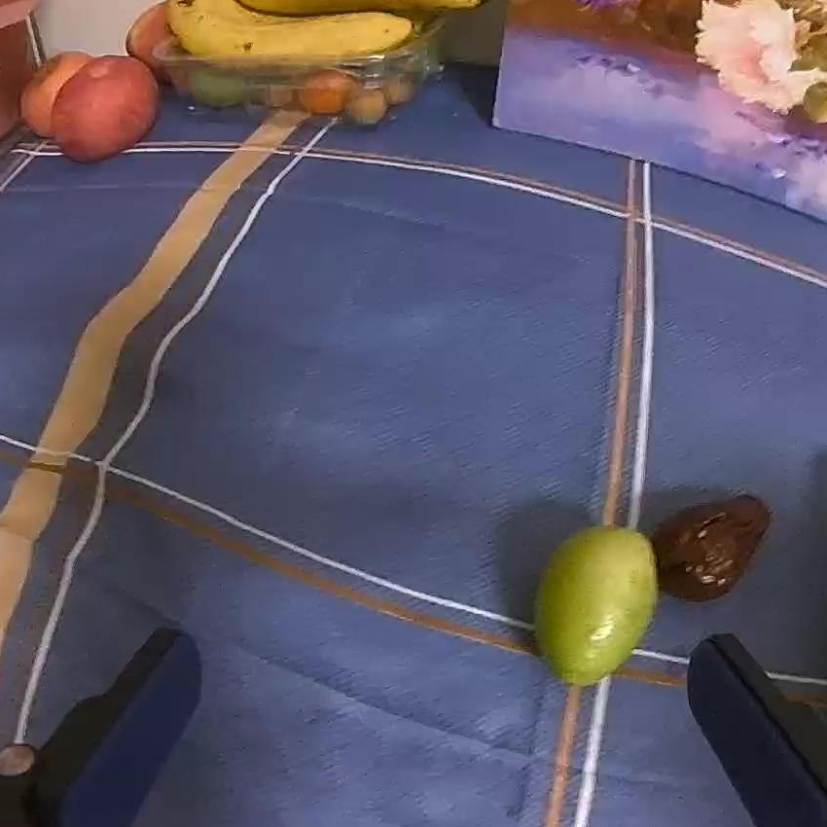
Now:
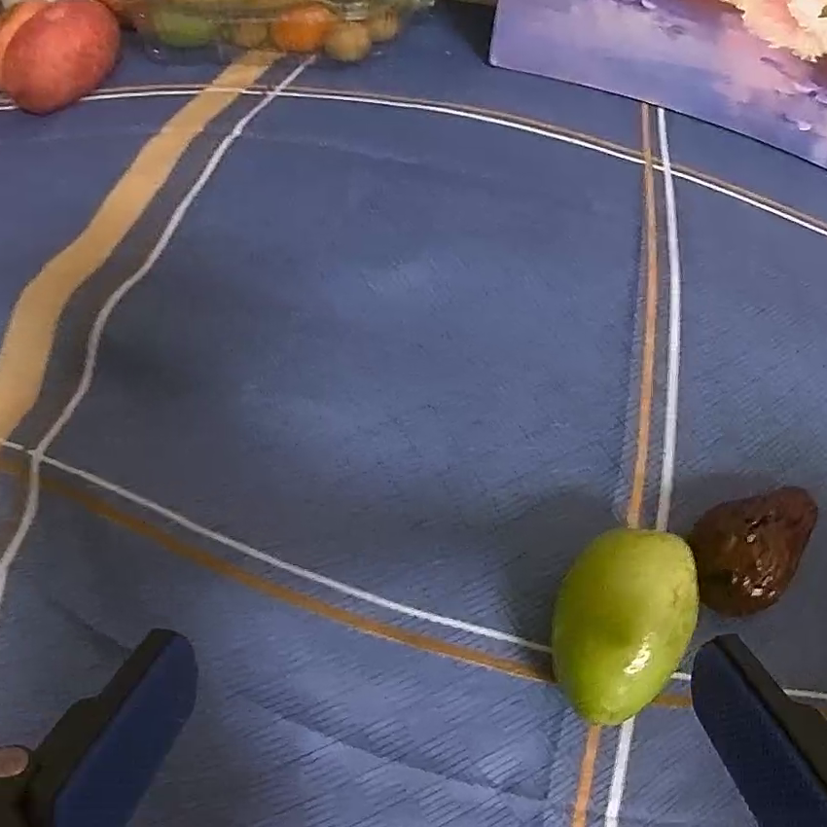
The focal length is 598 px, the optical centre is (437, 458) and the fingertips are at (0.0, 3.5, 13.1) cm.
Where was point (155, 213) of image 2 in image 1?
[201, 263]
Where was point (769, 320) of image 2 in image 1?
[732, 353]
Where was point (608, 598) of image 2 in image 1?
[581, 583]
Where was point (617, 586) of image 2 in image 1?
[588, 573]
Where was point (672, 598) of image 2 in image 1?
[633, 583]
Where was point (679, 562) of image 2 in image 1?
[640, 554]
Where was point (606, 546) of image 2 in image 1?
[579, 541]
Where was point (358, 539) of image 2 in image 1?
[374, 537]
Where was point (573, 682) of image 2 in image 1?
[552, 651]
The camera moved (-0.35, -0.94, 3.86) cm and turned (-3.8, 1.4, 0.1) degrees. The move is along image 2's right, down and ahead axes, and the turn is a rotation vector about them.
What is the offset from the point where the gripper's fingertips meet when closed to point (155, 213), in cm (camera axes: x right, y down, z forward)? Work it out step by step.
Same point in image 1: (201, 263)
Lens distortion: too large to triangulate
Estimated depth ≈ 21.9 cm
Right of the camera ≈ -12.0 cm
Down from the camera ≈ -10.4 cm
From the fingertips = (right, down, depth) - fingertips = (-12.0, -10.4, 21.9) - (0.0, 3.5, 13.1) = (-12.0, -13.9, 8.8) cm
Is that point where the fingertips would close? no
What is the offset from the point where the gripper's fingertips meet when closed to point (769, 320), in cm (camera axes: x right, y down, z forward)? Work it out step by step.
Same point in image 1: (732, 353)
Lens distortion: too large to triangulate
Estimated depth ≈ 21.4 cm
Right of the camera ≈ 13.6 cm
Down from the camera ≈ -5.7 cm
From the fingertips = (right, down, depth) - fingertips = (13.6, -5.7, 21.4) - (0.0, 3.5, 13.1) = (13.6, -9.2, 8.3) cm
Is that point where the fingertips would close? no
